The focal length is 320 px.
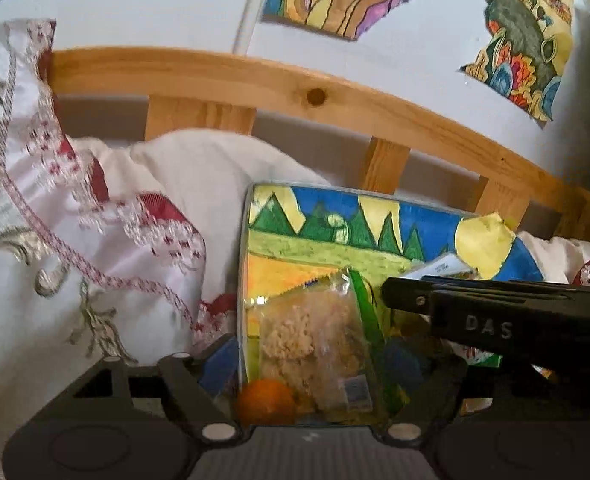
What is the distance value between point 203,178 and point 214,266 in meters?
0.083

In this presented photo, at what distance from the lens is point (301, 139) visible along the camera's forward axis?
34.7 cm

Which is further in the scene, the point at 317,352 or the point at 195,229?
the point at 195,229

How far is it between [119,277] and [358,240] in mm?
234

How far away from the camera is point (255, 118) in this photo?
0.328 m

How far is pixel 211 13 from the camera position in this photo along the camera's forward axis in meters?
0.301

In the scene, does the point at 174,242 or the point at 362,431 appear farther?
the point at 174,242

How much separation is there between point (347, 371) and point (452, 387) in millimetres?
112

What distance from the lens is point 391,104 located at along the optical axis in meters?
0.323

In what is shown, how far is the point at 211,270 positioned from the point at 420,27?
0.404 m

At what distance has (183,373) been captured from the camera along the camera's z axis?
0.278ft

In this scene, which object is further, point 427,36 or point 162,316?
point 427,36

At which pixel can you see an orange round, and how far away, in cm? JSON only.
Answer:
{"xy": [267, 400], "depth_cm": 14.0}

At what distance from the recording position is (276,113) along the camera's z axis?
327mm

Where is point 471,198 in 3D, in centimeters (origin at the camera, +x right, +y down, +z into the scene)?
(25.7, -6.6, 41.3)

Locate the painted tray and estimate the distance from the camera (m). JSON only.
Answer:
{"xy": [246, 266], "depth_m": 0.259}

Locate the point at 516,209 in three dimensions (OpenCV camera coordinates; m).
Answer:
(0.353, -0.056, 0.418)

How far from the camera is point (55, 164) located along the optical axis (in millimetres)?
188

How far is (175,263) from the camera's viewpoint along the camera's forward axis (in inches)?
7.74
